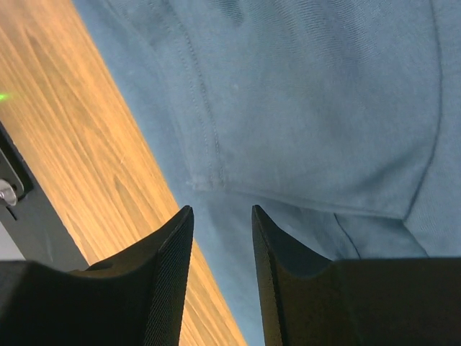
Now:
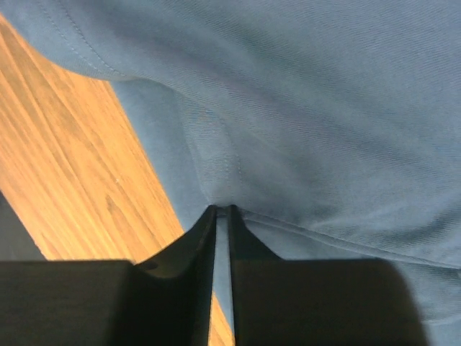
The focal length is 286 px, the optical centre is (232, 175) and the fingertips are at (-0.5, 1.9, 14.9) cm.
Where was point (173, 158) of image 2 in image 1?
[163, 137]
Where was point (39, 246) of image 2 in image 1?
[66, 226]
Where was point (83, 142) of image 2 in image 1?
[94, 130]
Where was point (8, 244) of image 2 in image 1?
[43, 226]
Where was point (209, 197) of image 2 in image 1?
[192, 172]
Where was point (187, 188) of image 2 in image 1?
[175, 163]
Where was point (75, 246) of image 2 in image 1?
[93, 225]
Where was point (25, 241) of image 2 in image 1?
[56, 221]
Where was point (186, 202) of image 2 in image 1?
[176, 176]
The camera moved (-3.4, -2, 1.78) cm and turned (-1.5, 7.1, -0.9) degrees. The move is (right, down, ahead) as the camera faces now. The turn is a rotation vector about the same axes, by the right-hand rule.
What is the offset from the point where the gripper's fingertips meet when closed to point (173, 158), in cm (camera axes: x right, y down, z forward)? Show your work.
Same point in image 1: (163, 137)
Lens distortion: small
With the camera's turn undone = (163, 137) rotated by (1.5, -7.1, 0.9) degrees = (124, 126)
Disparity in x = 124 - 173 = -49 px
Pixels from centre = 124 - 232 = -108 px
Depth = (focal length * move right - pixels from centre * move ahead) / disparity = (286 * (-3.4) - (-108) * 1.78) / (-49) = (-972.4 - (-192.24)) / (-49) = -780.16 / (-49) = 15.9 cm
Right of the camera = (x - centre x) * depth / focal length = (173 - 232) * 15.9 / 286 = -3.3 cm
Down from the camera = (y - centre y) * depth / focal length = (158 - 175) * 15.9 / 286 = -0.9 cm
Offset = (right, down, depth) - fingertips = (-3.3, -0.9, 15.9) - (-0.5, 1.9, 14.9) = (-2.8, -2.8, 1.0) cm
Between the fingers? no
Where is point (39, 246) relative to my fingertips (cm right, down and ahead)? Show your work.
Same point in image 1: (66, 226)
Lens distortion: small
With the camera's turn undone = (66, 226) rotated by (1.5, -7.1, 0.9) degrees = (15, 219)
Disparity in y = 219 - 246 = -27 px
Pixels from centre = 219 - 175 = 44 px
Depth = (focal length * move down - pixels from centre * move ahead) / disparity = (286 * (-2) - 44 * 1.78) / (-27) = (-572 - 78.32) / (-27) = -650.32 / (-27) = 24.1 cm
Right of the camera ~ -16.4 cm
Down from the camera ~ 6.1 cm
Offset = (right, down, depth) - fingertips = (-16.4, 6.1, 24.1) - (-0.5, 1.9, 14.9) = (-15.9, 4.2, 9.2) cm
Between the fingers? no
